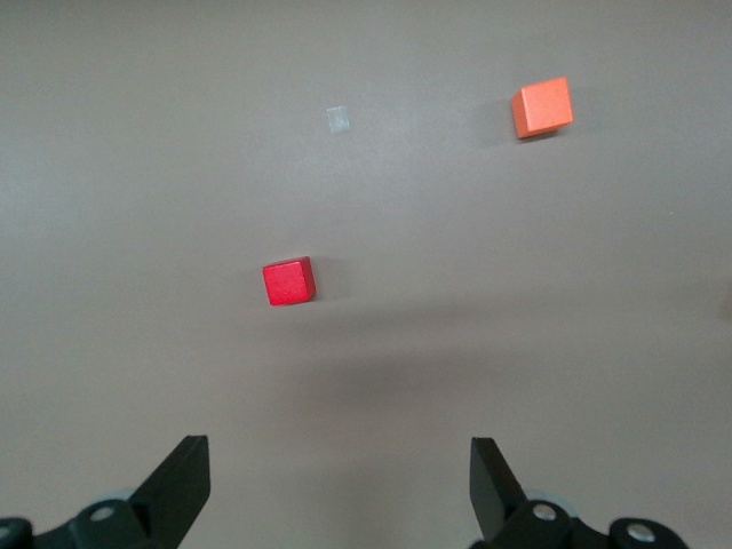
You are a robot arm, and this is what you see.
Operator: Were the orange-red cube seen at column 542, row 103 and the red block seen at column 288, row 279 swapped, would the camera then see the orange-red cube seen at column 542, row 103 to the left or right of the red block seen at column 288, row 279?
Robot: left
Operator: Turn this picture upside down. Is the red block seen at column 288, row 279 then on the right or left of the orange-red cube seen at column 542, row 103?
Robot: right
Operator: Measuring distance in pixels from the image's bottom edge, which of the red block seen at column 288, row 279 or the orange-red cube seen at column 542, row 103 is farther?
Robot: the orange-red cube
